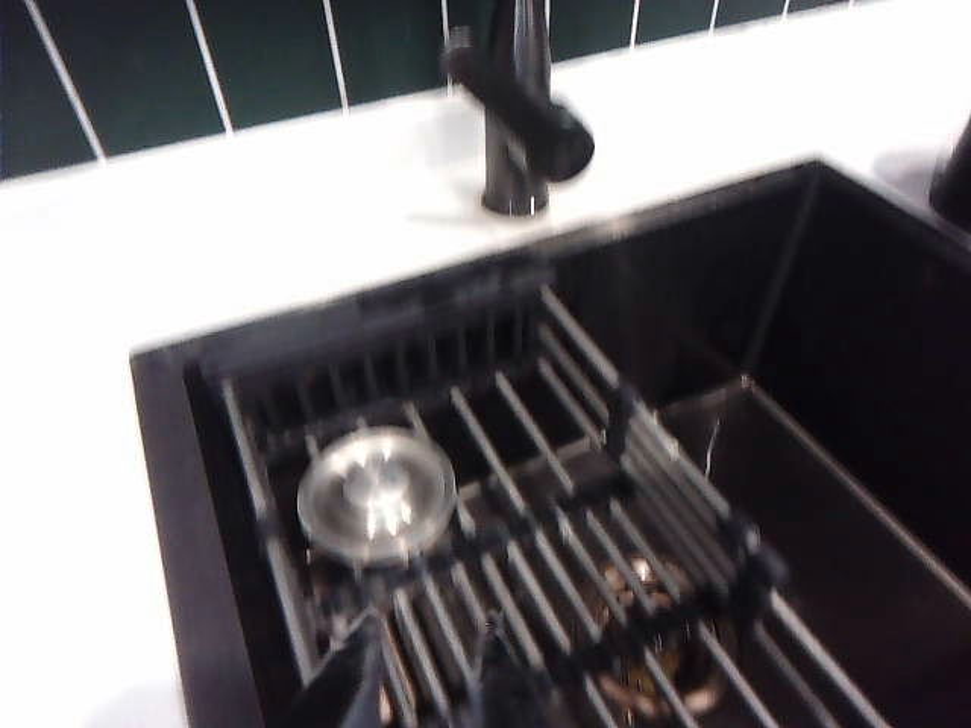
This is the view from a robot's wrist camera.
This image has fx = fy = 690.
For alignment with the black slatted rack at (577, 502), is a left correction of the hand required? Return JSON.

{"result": false}

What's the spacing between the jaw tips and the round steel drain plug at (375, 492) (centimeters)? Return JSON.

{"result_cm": 28.8}

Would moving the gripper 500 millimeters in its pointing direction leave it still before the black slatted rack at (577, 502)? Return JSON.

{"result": false}

